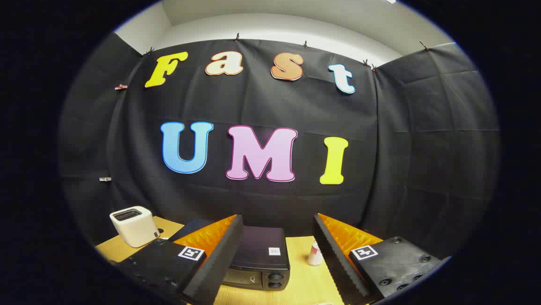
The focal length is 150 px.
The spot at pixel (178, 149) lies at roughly 0.775 metres from the camera.
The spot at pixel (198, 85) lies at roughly 0.789 metres from the camera.
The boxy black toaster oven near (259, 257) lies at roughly 0.295 metres from the camera.
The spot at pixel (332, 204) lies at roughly 0.817 metres from the camera.
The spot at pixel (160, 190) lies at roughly 0.755 metres from the camera.
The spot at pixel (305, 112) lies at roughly 0.823 metres from the camera.
